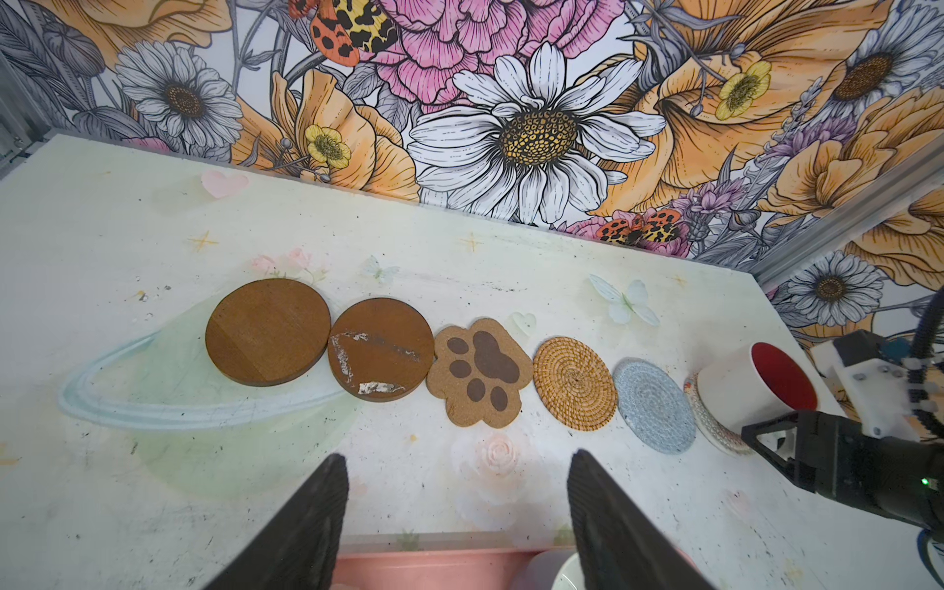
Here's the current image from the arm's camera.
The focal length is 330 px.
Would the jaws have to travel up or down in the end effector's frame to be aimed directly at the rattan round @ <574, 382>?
Move down.
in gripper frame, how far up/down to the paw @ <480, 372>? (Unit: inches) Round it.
Shift 6 in down.
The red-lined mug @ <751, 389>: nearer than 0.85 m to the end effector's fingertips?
Yes.
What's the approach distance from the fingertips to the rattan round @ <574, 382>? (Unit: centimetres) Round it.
Roughly 24 cm.
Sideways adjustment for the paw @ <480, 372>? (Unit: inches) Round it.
1 in right.
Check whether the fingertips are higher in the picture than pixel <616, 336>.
No.
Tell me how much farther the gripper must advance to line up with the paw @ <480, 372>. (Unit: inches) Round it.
9 in in the pointing direction.
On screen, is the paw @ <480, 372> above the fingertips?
Yes.
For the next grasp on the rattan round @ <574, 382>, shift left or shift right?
Right for the rattan round @ <574, 382>.
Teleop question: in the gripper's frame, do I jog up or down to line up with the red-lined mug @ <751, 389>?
You'd move down.
